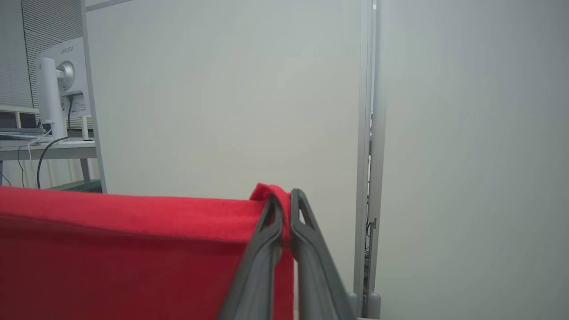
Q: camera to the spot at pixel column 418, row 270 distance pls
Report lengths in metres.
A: 0.659 m
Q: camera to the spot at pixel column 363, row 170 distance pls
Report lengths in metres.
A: 0.647 m
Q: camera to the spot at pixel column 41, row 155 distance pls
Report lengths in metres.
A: 0.902 m
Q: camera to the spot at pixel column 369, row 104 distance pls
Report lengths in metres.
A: 0.613 m
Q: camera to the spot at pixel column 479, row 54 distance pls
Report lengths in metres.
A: 0.527 m
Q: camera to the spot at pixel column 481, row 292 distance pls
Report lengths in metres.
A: 0.627 m
